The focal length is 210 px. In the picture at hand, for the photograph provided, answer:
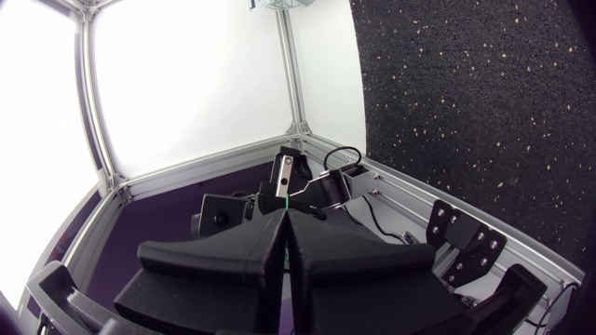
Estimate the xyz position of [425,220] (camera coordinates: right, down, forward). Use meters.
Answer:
(0.262, 0.122, 0.335)

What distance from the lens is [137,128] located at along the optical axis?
0.60 metres

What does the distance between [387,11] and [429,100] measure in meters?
0.18

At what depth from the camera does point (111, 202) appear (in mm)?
505

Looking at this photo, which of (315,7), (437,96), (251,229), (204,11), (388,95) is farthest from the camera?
(204,11)

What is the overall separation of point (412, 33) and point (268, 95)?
1.844 feet

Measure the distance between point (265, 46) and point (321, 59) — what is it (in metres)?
0.25

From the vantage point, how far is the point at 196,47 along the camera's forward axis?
61.0 cm

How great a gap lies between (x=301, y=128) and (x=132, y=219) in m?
2.82

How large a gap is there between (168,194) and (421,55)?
3103mm

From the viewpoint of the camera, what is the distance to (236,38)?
0.65 m

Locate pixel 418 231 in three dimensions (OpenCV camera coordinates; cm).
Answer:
(28.9, 16.6, 38.9)

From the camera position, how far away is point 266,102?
76.0 cm

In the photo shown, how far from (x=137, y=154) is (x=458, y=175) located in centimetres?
90.3

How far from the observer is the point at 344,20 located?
16.52 inches

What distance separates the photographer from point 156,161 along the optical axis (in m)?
0.66

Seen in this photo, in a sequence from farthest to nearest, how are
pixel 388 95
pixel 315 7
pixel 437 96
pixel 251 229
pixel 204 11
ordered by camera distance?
1. pixel 204 11
2. pixel 315 7
3. pixel 388 95
4. pixel 437 96
5. pixel 251 229

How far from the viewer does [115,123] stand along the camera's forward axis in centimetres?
55.9

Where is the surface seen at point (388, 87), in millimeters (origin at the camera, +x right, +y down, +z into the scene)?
(195, -138, 367)

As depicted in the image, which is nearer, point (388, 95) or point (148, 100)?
point (388, 95)

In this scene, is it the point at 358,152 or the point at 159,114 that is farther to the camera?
the point at 159,114

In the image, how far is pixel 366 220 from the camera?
1.913ft

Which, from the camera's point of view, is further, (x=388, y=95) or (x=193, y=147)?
(x=193, y=147)
